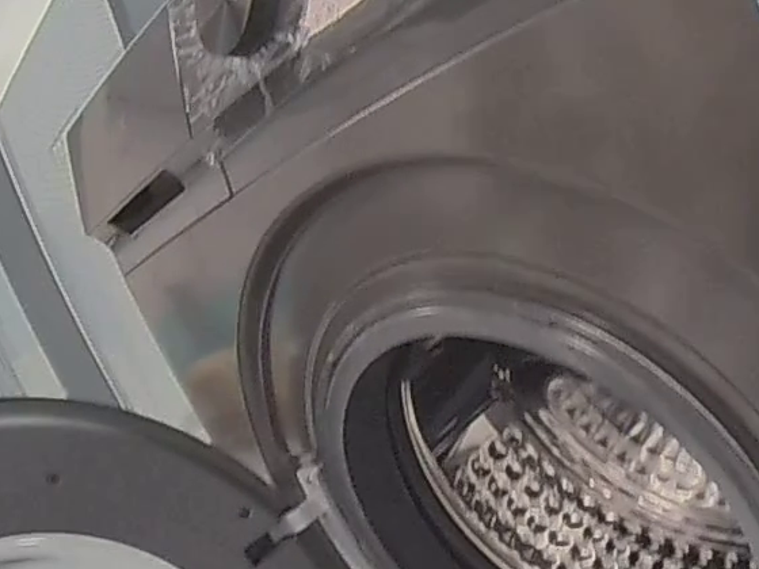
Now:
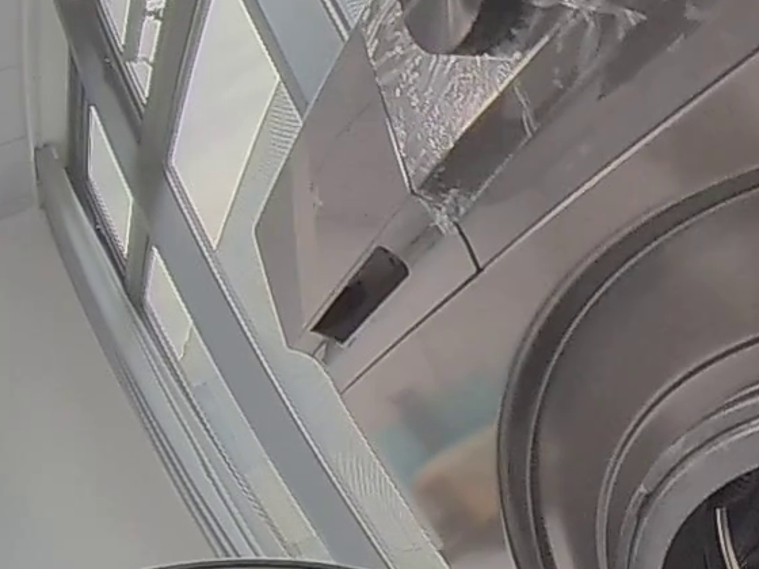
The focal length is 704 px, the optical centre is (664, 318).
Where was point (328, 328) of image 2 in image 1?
[121, 222]
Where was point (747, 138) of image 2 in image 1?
[387, 142]
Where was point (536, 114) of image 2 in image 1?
[272, 102]
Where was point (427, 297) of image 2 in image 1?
[195, 209]
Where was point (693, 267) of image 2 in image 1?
[362, 211]
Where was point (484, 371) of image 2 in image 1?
[232, 266]
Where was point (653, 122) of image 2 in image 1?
[339, 122]
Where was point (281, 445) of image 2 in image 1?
[52, 329]
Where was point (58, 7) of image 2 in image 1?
out of view
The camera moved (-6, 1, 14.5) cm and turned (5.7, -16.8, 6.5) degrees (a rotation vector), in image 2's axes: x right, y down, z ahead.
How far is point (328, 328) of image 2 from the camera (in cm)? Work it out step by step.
Same point in image 1: (121, 222)
Lens distortion: too large to triangulate
Depth ≈ 37.5 cm
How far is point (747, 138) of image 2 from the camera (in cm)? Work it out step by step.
Same point in image 1: (387, 142)
Lens distortion: too large to triangulate
Depth ≈ 18.5 cm
